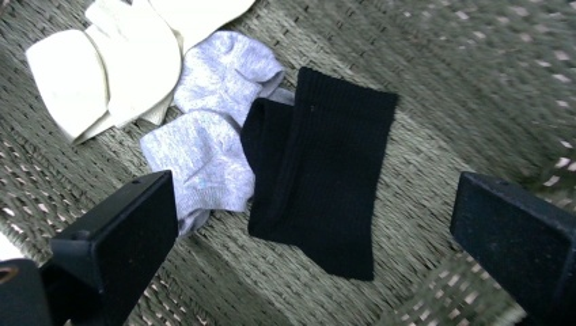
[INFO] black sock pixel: (326, 177)
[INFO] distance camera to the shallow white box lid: Not in the image
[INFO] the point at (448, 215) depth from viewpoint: 19.5 centimeters
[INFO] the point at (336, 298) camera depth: 20.9 centimeters
